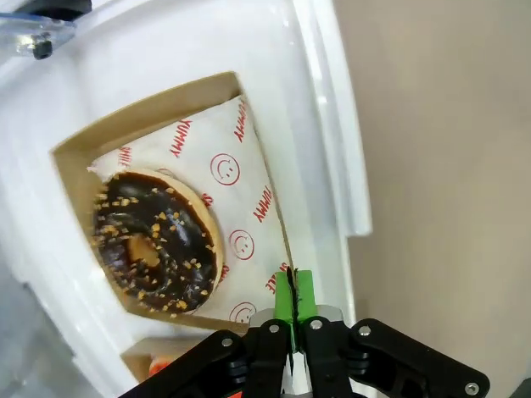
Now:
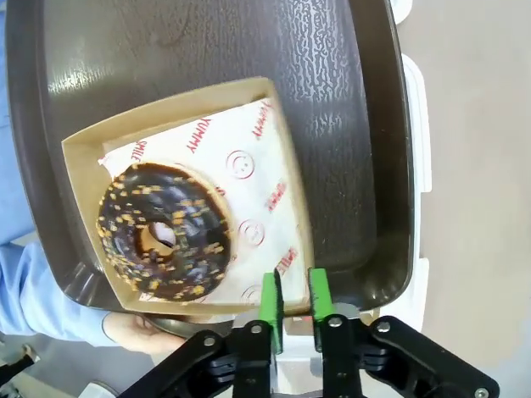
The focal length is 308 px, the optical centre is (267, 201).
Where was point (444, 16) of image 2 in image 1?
out of view
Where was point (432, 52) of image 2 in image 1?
out of view
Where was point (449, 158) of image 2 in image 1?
[409, 156]
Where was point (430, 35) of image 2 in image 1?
out of view
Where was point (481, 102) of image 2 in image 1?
[466, 36]
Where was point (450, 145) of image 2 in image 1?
[411, 127]
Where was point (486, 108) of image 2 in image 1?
[477, 48]
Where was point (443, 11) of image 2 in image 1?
out of view
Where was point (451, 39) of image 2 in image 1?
out of view
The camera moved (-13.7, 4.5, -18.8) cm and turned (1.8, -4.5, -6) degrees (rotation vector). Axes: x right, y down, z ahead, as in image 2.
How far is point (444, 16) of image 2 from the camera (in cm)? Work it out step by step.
Match in image 1: out of view, so can't triangulate
Depth by eye ≈ 30.6 cm
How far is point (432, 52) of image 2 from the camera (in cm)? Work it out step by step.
Match in image 1: out of view, so can't triangulate
Depth by eye ≈ 32.6 cm
